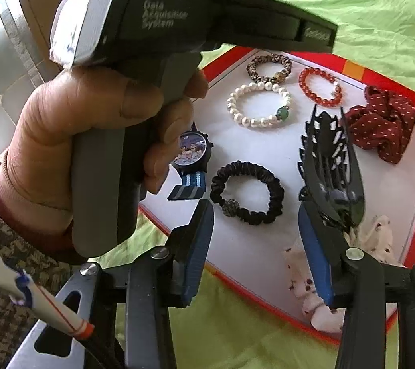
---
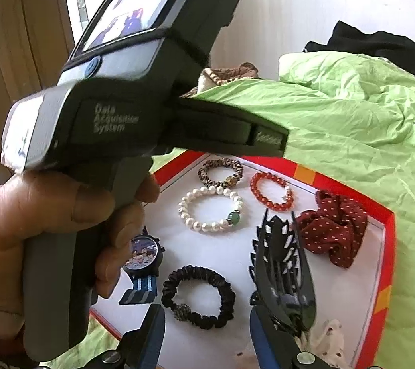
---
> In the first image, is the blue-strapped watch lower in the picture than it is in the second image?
no
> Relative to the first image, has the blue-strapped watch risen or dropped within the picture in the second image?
dropped
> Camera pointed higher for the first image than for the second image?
no
